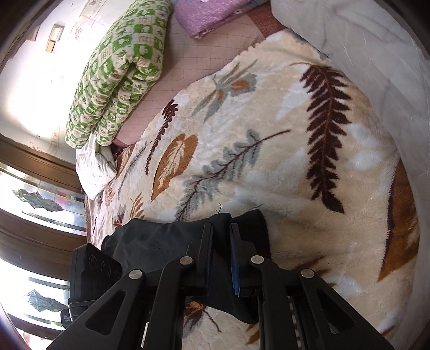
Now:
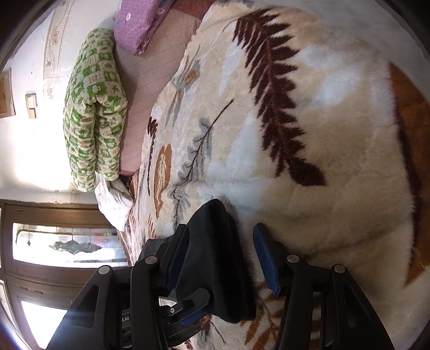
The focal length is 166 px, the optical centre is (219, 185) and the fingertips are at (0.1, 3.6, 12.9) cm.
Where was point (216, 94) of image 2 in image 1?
[273, 117]
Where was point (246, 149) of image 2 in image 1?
[292, 173]
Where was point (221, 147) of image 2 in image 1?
[267, 162]
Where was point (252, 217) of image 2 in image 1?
[285, 224]
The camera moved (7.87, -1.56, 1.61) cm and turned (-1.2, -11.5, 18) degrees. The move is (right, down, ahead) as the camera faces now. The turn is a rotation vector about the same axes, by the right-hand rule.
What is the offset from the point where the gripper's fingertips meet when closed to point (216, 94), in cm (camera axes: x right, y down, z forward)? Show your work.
Same point in image 1: (273, 117)
Lens distortion: large, but it mostly cancels out here
Corrected for the turn = (273, 117) rotated by (1.2, 11.5, -18) degrees = (286, 87)
Shift in x = 286 - 216 = 70 px
Pixels from centre = 286 - 219 = 67 px
Depth = (focal length · move right - pixels from centre · move ahead) / shift = (166 · 7.87 - 67 · 1.61) / 70 = (1306.42 - 107.87) / 70 = 1198.55 / 70 = 17.1 cm
Right of the camera ≈ -0.3 cm
Down from the camera ≈ -10.5 cm
Offset = (right, down, depth) - fingertips = (-0.3, -10.5, 17.1) - (0.1, 3.6, 12.9) = (-0.4, -14.1, 4.2) cm
Would the fingertips close on that exact spot? no
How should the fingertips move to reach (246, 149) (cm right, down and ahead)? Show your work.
Same point in image 1: (292, 173)
Lens distortion: too large to triangulate
Depth by eye ≈ 12.8 cm
Right of the camera = (x - centre x) · depth / focal length = (246 - 219) · 12.8 / 166 = 2.1 cm
Down from the camera = (y - centre y) · depth / focal length = (149 - 185) · 12.8 / 166 = -2.8 cm
Offset = (right, down, depth) - fingertips = (2.1, -2.8, 12.8) - (0.1, 3.6, 12.9) = (2.0, -6.4, -0.1) cm
Would the fingertips close on that exact spot? no
